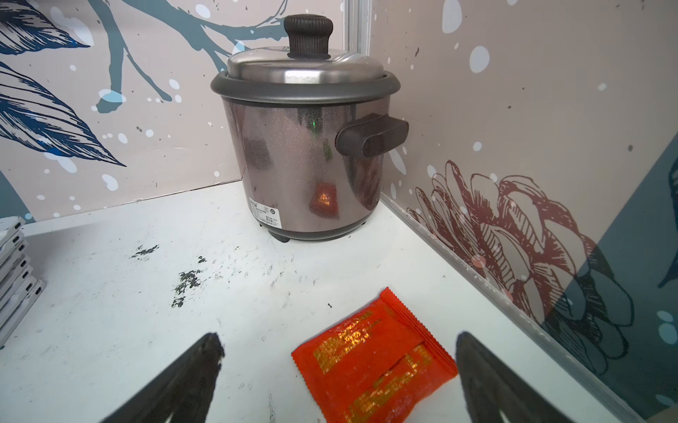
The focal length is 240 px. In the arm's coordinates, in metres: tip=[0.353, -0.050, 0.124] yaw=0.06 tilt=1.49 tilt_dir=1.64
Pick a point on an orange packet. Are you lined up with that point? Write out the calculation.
Orange packet: pixel (374, 360)
Going straight down, the gripper lands: below the picture
Error right in the picture: about 0.026 m
Error up in the picture: about 0.047 m
Picture right, in the arm's axes = (cos(yaw), sin(yaw)) = (cos(0.06), sin(0.06)) = (0.998, 0.060)
Picture up, in the arm's axes = (-sin(yaw), cos(yaw)) = (-0.060, 0.998)
Move = error right * picture right + error up * picture up = 0.026 * (0.998, 0.060) + 0.047 * (-0.060, 0.998) = (0.023, 0.048) m
Target = tip + move = (0.353, -0.050) + (0.023, 0.048) = (0.376, -0.002) m
Distance to move = sqrt(0.023^2 + 0.048^2) = 0.053 m
Lined up (within 0.02 m)? 0.053 >= 0.02, so no
